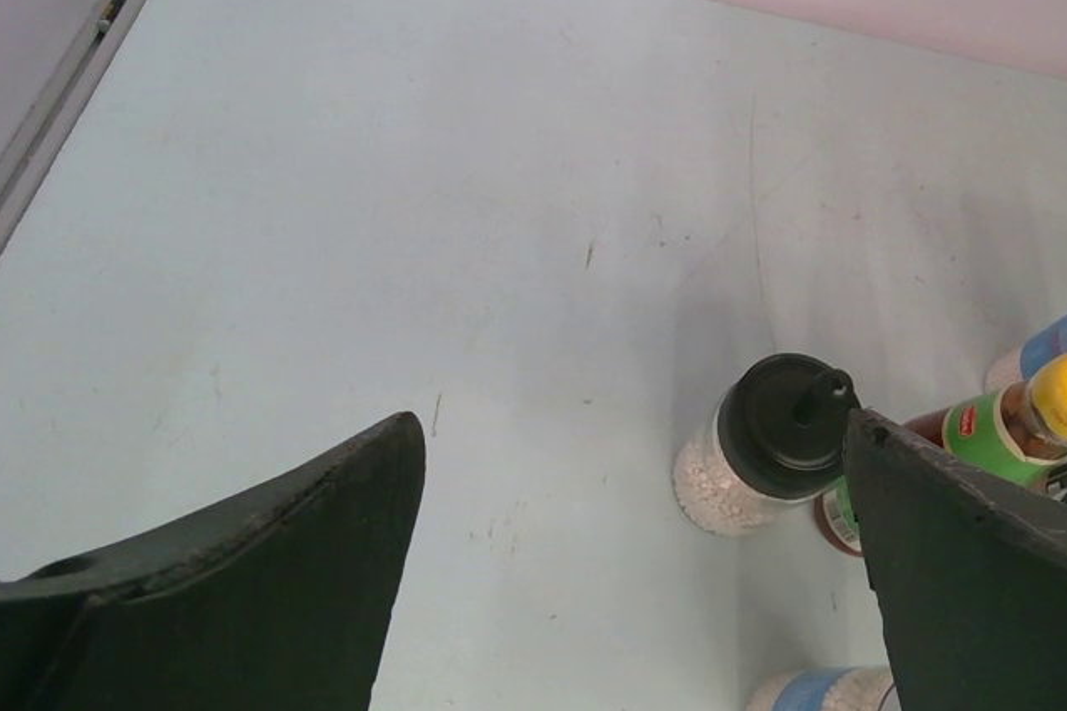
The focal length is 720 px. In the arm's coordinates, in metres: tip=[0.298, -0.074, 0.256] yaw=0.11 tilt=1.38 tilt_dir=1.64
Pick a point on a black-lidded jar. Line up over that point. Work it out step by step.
Black-lidded jar: pixel (763, 457)
Where the gripper would land: (541, 606)
Error right in the picture ≈ 0.083 m
Error up in the picture ≈ 0.046 m
Picture right, in the arm's axes = (cos(yaw), sin(yaw)) = (cos(0.11), sin(0.11)) = (0.994, 0.110)
Picture up, in the arm's axes = (-sin(yaw), cos(yaw)) = (-0.110, 0.994)
Move = error right × picture right + error up × picture up = 0.083 × (0.994, 0.110) + 0.046 × (-0.110, 0.994) = (0.077, 0.055) m
Target = tip + move = (0.298, -0.074) + (0.077, 0.055) = (0.375, -0.019) m
Length of the move = √(0.077² + 0.055²) = 0.095 m
Lined up already (within 0.02 m)? 0.095 ≥ 0.02, so no
